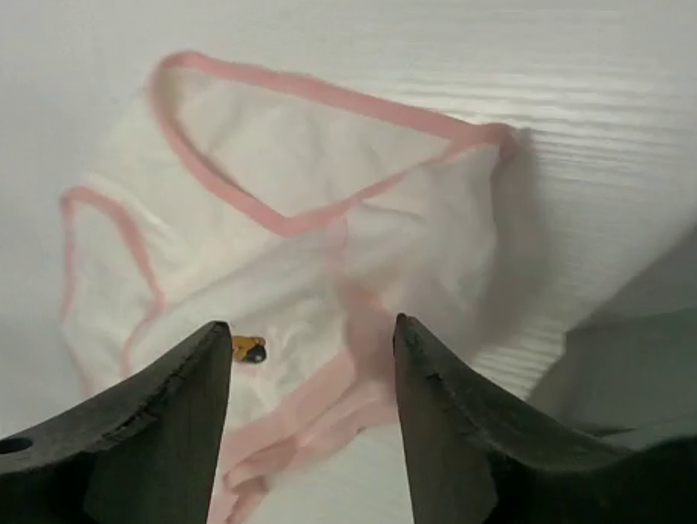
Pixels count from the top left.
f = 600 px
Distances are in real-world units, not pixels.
Q1. how far between point 63,395 and point 450,181
Answer in a sentence.
A1. It comes to 303 millimetres.

Q2. does point 81,220 sit further than 440 millimetres away from the lens
Reply YES or NO.
A2. NO

Q3. Point 450,181 — depth? Answer in a sentence.
A3. It's about 213 millimetres away.

Q4. Point 583,451 is less than 170 millimetres from camera, true? Reply YES or NO.
A4. YES

